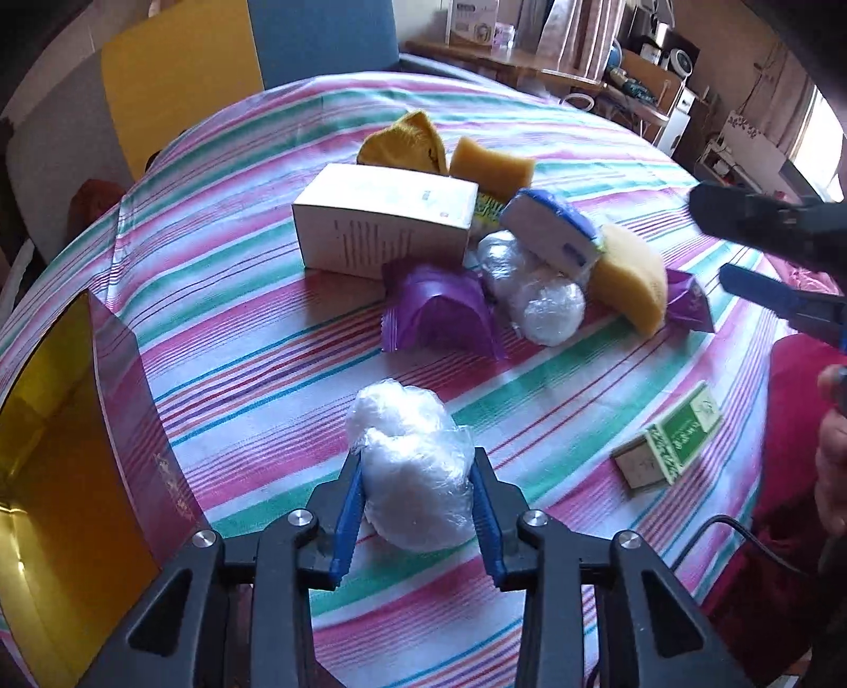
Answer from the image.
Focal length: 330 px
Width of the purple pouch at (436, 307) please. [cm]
5.1 cm
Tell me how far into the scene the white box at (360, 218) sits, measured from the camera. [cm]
15.4 cm
